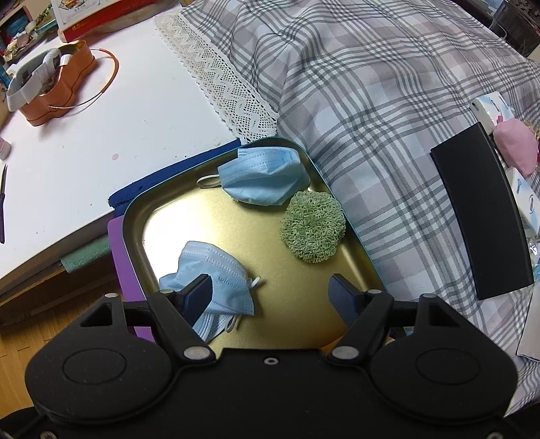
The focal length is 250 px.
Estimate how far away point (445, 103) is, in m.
0.24
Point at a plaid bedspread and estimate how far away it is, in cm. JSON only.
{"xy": [368, 84], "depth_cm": 22.5}
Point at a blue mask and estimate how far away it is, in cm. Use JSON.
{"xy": [265, 176], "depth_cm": 21.2}
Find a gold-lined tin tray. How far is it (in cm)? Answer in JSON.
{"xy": [295, 314], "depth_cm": 23.4}
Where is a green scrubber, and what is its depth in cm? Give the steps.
Position in the image: (312, 229)
Edges: (298, 257), (328, 193)
Span in pixels = sqrt((328 - 298)^2 + (257 - 193)^2) = 71 px
Physical span ≈ 6.3 cm
Distance from the camera = focal length * physical span / span in pixels = 250 * 6.3 / 71 = 22.2 cm
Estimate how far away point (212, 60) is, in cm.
31.9
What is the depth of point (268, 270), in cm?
24.4
